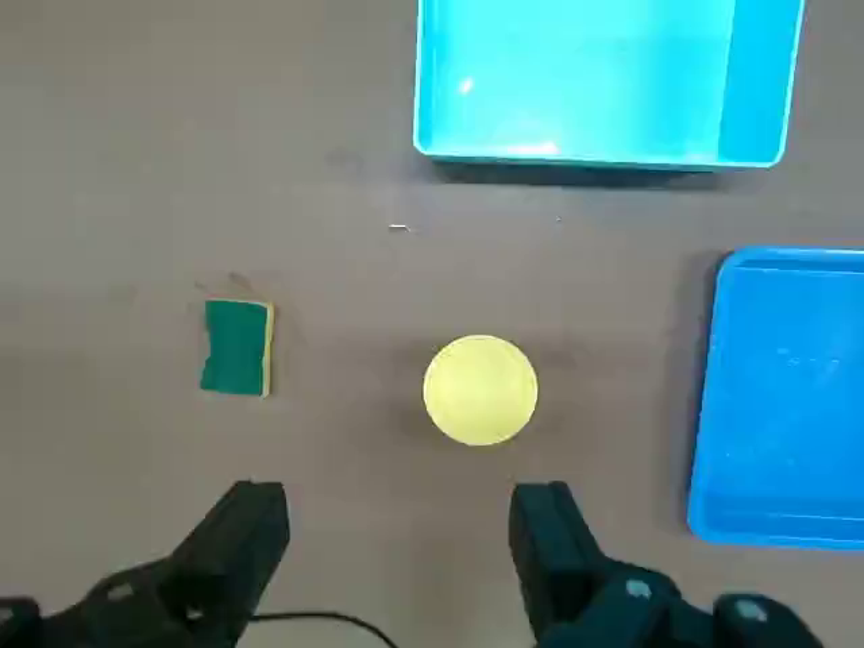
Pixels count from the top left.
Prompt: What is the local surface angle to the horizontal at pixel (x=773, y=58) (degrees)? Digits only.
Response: 84

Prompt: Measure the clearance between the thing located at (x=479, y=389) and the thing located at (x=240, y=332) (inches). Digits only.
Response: 7

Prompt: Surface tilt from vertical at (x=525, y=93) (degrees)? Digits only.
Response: 90

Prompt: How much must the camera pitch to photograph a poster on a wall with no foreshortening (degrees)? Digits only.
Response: 81

